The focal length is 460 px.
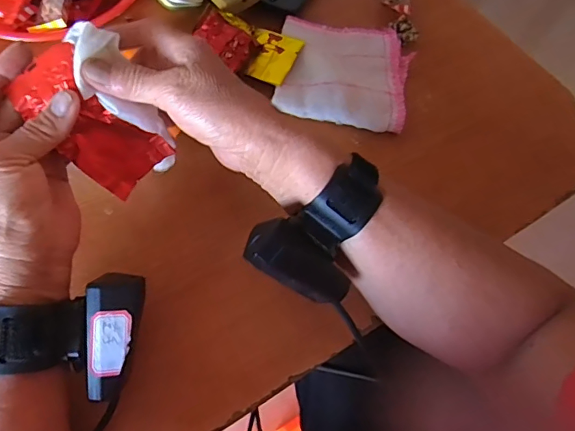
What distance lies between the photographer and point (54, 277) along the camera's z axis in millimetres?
271

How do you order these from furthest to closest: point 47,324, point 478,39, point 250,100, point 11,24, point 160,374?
point 478,39, point 11,24, point 160,374, point 250,100, point 47,324

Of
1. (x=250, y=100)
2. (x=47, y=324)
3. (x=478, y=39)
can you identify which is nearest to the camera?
(x=47, y=324)

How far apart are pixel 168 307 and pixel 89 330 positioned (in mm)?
84

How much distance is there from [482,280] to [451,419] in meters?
0.166

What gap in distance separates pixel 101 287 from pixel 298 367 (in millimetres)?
152

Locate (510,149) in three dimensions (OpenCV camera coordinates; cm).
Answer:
(19.9, -6.2, 43.3)

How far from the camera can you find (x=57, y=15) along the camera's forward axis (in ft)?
1.306

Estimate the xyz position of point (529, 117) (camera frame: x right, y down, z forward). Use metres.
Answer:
(0.222, -0.093, 0.442)

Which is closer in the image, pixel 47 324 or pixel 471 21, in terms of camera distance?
pixel 47 324

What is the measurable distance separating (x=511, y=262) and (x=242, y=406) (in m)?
0.204

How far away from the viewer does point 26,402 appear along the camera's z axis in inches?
9.89

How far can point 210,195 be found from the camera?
37.9 centimetres

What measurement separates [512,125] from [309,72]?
0.191 m

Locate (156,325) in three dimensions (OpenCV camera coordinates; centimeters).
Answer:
(-9.8, 7.9, 34.6)

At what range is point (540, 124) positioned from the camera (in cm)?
44.3

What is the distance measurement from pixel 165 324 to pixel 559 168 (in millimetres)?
366

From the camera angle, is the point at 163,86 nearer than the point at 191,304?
Yes

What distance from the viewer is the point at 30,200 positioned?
257mm

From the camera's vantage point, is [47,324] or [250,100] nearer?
[47,324]

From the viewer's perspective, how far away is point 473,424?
0.407m

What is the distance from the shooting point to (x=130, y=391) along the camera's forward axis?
12.71 inches

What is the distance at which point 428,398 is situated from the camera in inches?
16.79
